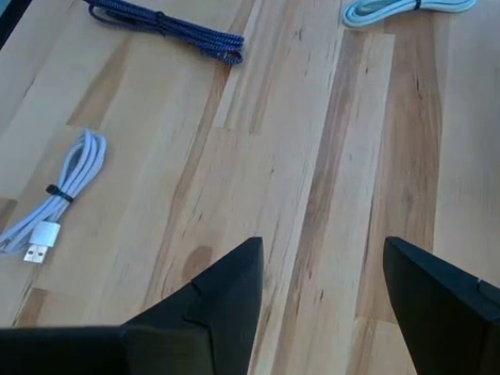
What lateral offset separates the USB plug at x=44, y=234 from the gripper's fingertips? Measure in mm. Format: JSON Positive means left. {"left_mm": 190}
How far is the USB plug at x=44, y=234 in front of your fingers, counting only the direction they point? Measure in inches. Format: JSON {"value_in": 4.7}
